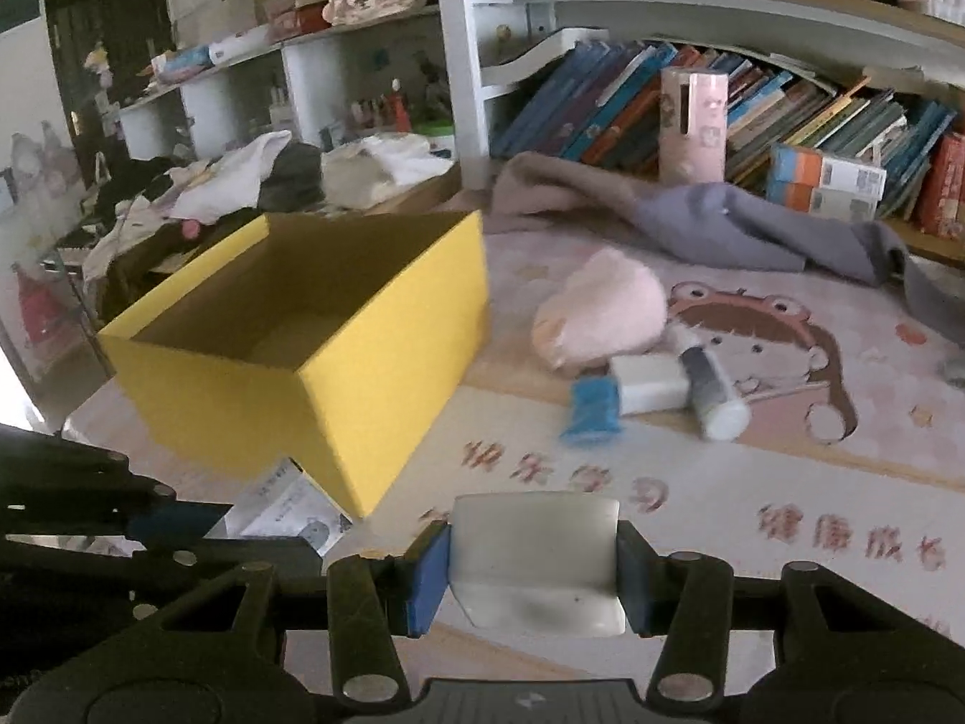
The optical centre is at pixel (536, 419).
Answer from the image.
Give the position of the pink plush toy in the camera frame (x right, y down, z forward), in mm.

(63, -72, 391)

